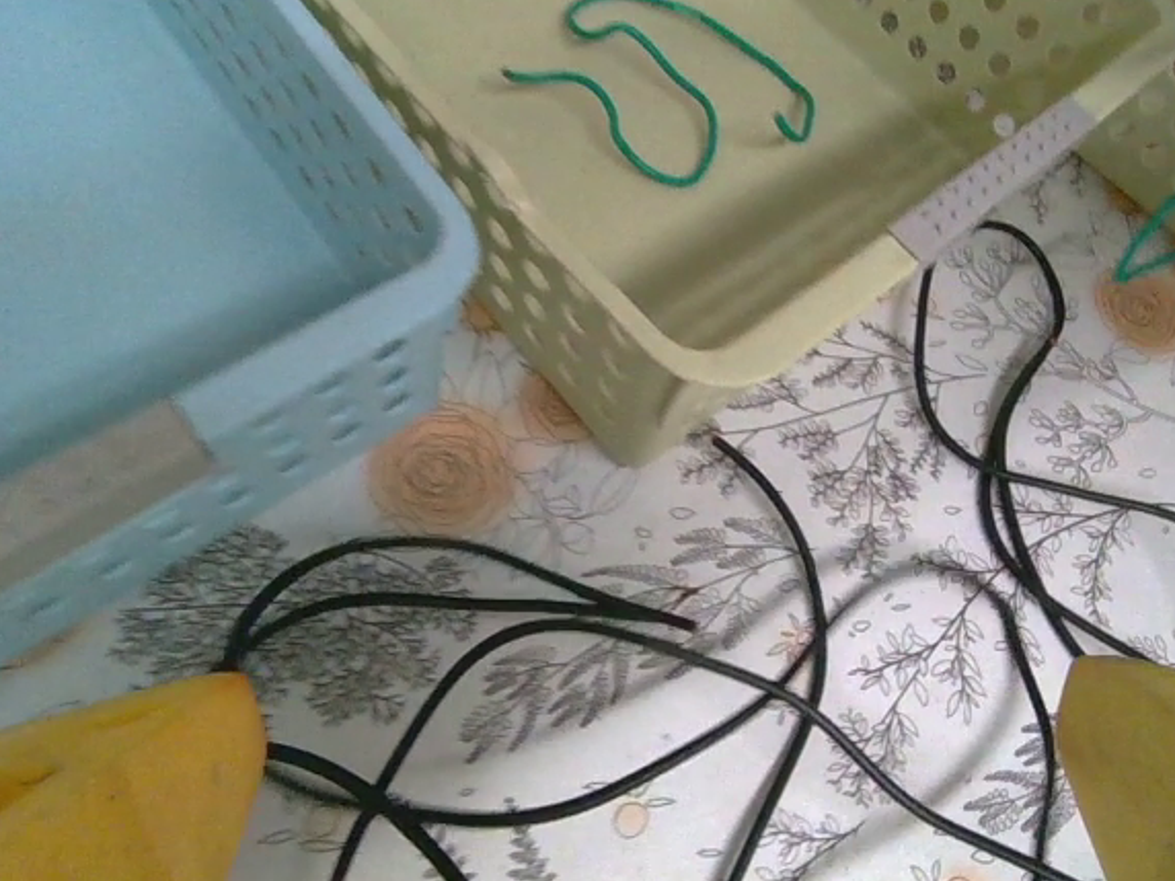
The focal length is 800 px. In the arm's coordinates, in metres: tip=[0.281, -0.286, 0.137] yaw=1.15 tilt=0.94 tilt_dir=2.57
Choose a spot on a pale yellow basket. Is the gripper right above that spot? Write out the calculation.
Pale yellow basket: pixel (656, 298)
Where the gripper would land: (560, 766)
Error right in the picture ≈ 0.024 m
Error up in the picture ≈ 0.138 m
Picture right, in the arm's axes = (cos(yaw), sin(yaw)) = (cos(1.15), sin(1.15)) = (0.408, 0.913)
Picture up, in the arm's axes = (-sin(yaw), cos(yaw)) = (-0.913, 0.408)
Move = error right · picture right + error up · picture up = 0.024 · (0.408, 0.913) + 0.138 · (-0.913, 0.408) = (-0.116, 0.078) m
Goal = tip + move = (0.281, -0.286) + (-0.116, 0.078) = (0.165, -0.208) m
Length of the move = √((-0.116)² + 0.078²) = 0.140 m
Lined up (within 0.02 m)? 0.140 ≥ 0.02, so no
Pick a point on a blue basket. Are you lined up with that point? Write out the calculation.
Blue basket: pixel (226, 259)
Where the gripper would land: (560, 766)
Error right in the picture ≈ -0.105 m
Error up in the picture ≈ 0.137 m
Picture right, in the arm's axes = (cos(yaw), sin(yaw)) = (cos(1.15), sin(1.15)) = (0.408, 0.913)
Picture up, in the arm's axes = (-sin(yaw), cos(yaw)) = (-0.913, 0.408)
Move = error right · picture right + error up · picture up = -0.105 · (0.408, 0.913) + 0.137 · (-0.913, 0.408) = (-0.168, -0.040) m
Goal = tip + move = (0.281, -0.286) + (-0.168, -0.040) = (0.113, -0.326) m
Length of the move = √((-0.168)² + (-0.040)²) = 0.173 m
Lined up (within 0.02 m)? 0.173 ≥ 0.02, so no
